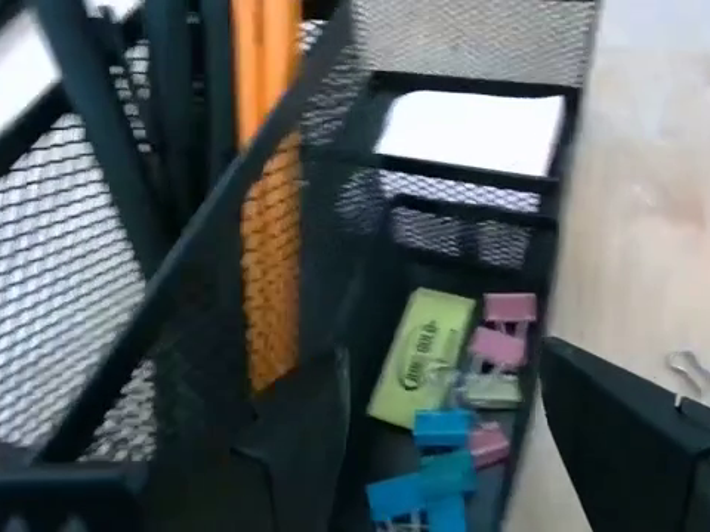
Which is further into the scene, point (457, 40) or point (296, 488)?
point (457, 40)
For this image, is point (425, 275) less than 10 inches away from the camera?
yes
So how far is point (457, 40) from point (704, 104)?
5.0 inches
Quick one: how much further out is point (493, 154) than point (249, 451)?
5.7 inches
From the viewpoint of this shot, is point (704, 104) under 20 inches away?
yes
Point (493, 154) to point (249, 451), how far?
7.0 inches
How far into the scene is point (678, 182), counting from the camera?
7.1 inches
